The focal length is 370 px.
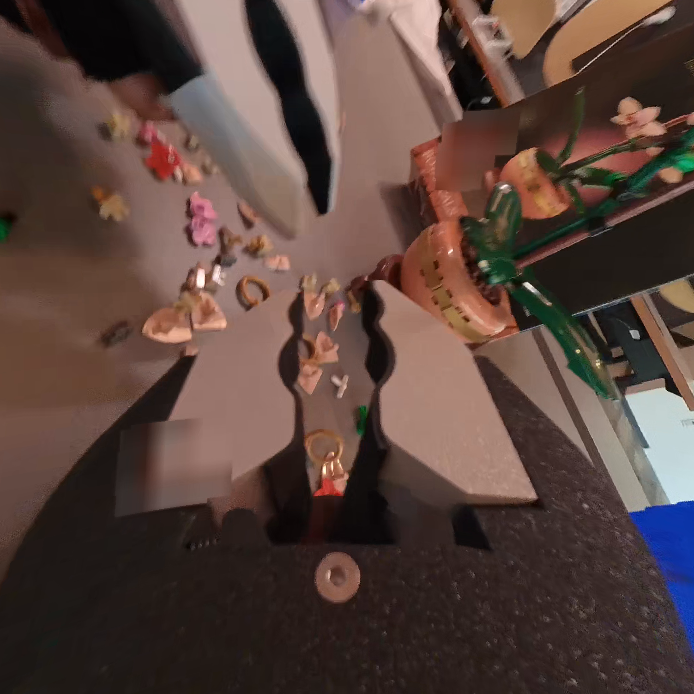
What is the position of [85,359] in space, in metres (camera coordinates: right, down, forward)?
(-0.092, 0.003, 0.130)

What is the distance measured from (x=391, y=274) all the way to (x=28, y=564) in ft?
0.740

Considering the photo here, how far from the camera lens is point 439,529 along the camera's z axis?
0.061 metres

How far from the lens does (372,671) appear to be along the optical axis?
0.045m

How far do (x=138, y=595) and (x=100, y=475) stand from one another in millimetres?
26

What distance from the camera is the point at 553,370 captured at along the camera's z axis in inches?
20.74

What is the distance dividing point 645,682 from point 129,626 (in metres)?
0.059

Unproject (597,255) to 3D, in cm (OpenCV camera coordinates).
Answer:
(19.5, -7.4, 28.9)

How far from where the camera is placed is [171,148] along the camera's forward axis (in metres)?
0.172

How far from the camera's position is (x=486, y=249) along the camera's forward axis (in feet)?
0.483

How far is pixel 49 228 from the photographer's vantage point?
13.3cm

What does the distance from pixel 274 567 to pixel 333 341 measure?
0.176m

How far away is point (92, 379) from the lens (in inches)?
5.10

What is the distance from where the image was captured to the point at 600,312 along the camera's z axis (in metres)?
1.604

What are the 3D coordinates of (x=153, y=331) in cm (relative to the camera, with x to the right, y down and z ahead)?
(-7.8, -0.8, 14.8)

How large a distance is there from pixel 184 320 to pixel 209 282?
2.3 cm

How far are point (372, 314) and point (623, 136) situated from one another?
312mm

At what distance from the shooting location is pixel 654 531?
35.4 centimetres
